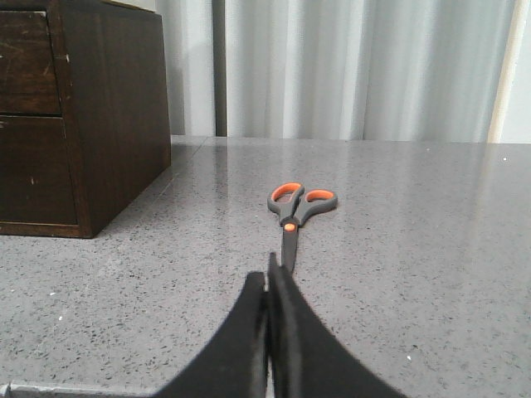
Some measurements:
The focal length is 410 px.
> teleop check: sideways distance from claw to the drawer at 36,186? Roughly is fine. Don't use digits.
left by two hundred five millimetres
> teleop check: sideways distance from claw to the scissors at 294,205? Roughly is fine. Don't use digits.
right by twenty-nine millimetres
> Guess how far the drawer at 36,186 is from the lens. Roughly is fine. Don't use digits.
three hundred sixty-four millimetres
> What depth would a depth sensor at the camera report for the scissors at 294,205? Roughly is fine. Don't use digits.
four hundred fifty-two millimetres
